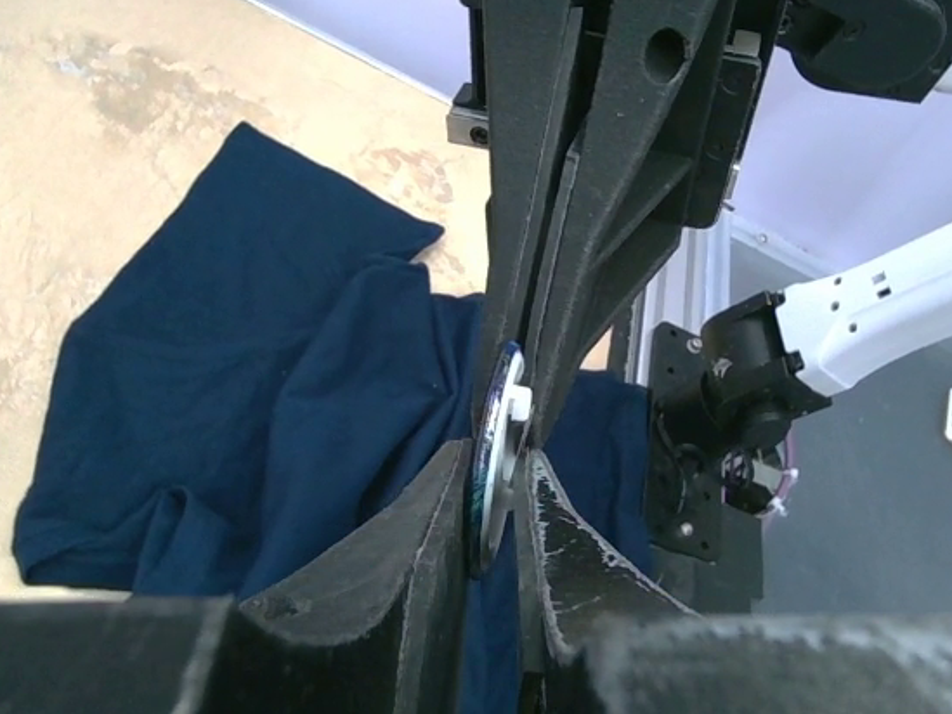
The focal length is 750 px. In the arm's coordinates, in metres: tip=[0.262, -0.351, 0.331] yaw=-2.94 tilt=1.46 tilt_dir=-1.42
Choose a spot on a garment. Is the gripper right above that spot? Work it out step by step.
Garment: pixel (264, 376)
Going straight down, the gripper lands at: (264, 702)
Error right in the picture ~ -0.036 m
Error up in the picture ~ 0.182 m
Picture right, in the arm's axes = (cos(yaw), sin(yaw)) = (cos(-2.94), sin(-2.94)) = (-0.980, -0.200)
Picture up, in the arm's axes = (-sin(yaw), cos(yaw)) = (0.200, -0.980)
Move = error right * picture right + error up * picture up = -0.036 * (-0.980, -0.200) + 0.182 * (0.200, -0.980) = (0.072, -0.171) m
New position = tip + move = (0.262, -0.351) + (0.072, -0.171) = (0.334, -0.522) m
Distance to move = sqrt(0.072**2 + (-0.171)**2) = 0.186 m
Lined up (within 0.02 m)? 0.186 >= 0.02, so no
